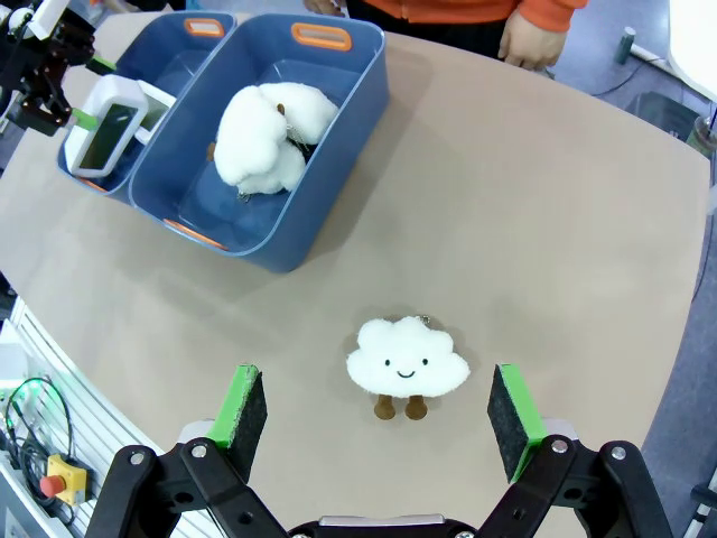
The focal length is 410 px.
farther item, the point at (x=95, y=146) vs the point at (x=557, y=335)	The point at (x=95, y=146).
the point at (x=53, y=87) distance from lens	0.310 metres.
the point at (x=512, y=224) observed depth	0.384 metres.
spatial distance the point at (x=512, y=224) to the point at (x=667, y=322)	0.195 metres.
the point at (x=416, y=261) distance to camera	0.396 metres.
the point at (x=667, y=322) distance to camera	0.326 metres.
